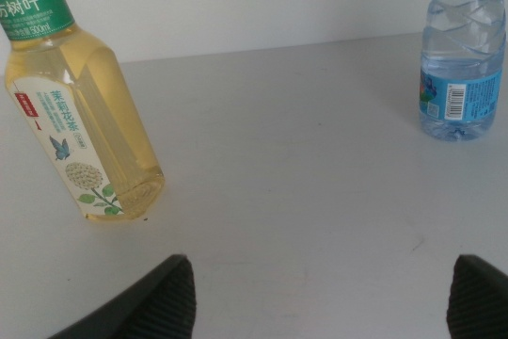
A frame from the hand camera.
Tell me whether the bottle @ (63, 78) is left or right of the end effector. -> left
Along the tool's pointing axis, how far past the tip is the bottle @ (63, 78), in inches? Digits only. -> 6.7
